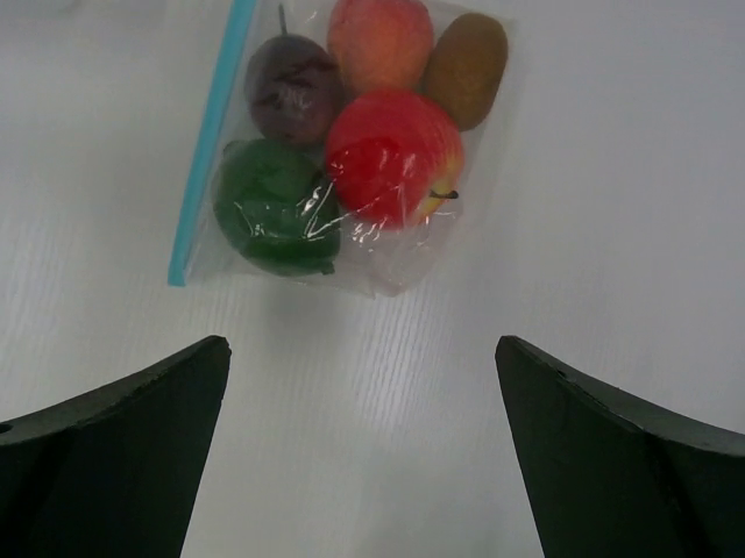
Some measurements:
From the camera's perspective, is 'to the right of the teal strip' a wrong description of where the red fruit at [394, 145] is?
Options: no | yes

no

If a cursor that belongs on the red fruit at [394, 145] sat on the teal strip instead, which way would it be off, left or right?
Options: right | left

left

